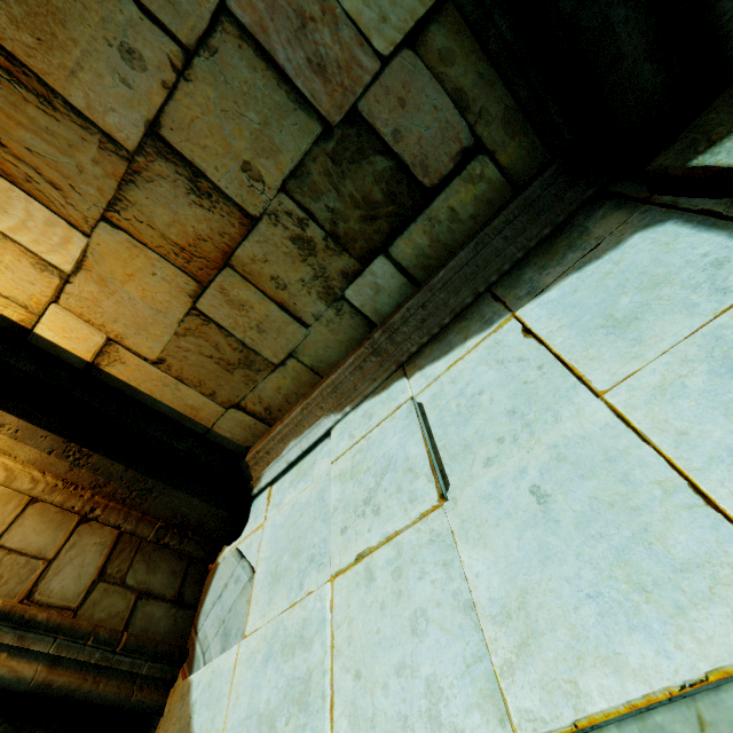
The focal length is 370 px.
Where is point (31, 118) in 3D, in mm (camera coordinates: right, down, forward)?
(-1814, -1343, 1984)

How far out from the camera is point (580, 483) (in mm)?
1268

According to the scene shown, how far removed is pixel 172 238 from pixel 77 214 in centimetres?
54

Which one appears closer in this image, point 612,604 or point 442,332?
point 612,604

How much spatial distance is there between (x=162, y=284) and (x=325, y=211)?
4.02 ft

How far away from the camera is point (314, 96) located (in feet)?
6.67

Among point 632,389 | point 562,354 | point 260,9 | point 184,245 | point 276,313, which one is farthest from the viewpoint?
point 276,313

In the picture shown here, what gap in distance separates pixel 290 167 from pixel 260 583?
104 inches

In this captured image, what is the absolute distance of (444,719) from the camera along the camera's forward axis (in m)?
1.17

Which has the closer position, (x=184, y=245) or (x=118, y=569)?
(x=184, y=245)

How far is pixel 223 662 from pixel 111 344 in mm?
2244

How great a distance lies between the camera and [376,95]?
2053mm

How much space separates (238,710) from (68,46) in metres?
3.46

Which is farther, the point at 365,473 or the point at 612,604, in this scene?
the point at 365,473

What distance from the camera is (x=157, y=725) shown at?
2.36m

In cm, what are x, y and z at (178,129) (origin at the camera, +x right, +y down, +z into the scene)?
(-106, -133, 206)

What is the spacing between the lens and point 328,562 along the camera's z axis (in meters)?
2.03

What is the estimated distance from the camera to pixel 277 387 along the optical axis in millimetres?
3020

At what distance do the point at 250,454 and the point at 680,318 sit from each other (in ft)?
10.0

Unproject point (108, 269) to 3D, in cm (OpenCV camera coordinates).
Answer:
(-171, -64, 243)

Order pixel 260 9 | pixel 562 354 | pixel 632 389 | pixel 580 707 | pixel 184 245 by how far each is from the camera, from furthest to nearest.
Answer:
pixel 184 245
pixel 260 9
pixel 562 354
pixel 632 389
pixel 580 707

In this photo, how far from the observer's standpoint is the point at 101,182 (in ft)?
7.10

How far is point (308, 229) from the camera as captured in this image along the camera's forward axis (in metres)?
2.39
